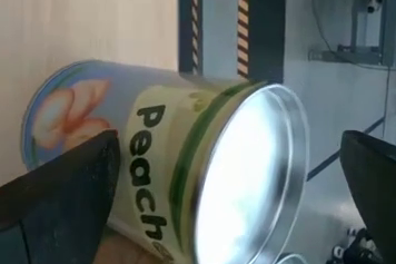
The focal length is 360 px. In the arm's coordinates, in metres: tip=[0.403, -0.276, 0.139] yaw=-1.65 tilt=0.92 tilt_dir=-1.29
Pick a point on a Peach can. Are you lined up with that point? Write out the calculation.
Peach can: at (171, 174)
Going straight down, the gripper lands at: (236, 142)
Offset right in the image ≈ -0.020 m
Offset up in the image ≈ -0.007 m
Image right, in the arm's axes = (cos(yaw), sin(yaw)) = (cos(-1.65), sin(-1.65)) = (-0.079, -0.997)
Image up, in the arm's axes = (-sin(yaw), cos(yaw)) = (0.997, -0.079)
Move = offset right * image right + offset up * image up = -0.020 * (-0.079, -0.997) + (-0.007) * (0.997, -0.079) = (-0.005, 0.020) m
Target = tip + move = (0.403, -0.276) + (-0.005, 0.020) = (0.398, -0.256) m
Length of the move = sqrt((-0.005)^2 + 0.020^2) = 0.021 m
Lined up (within 0.02 m)? 0.021 >= 0.02, so no
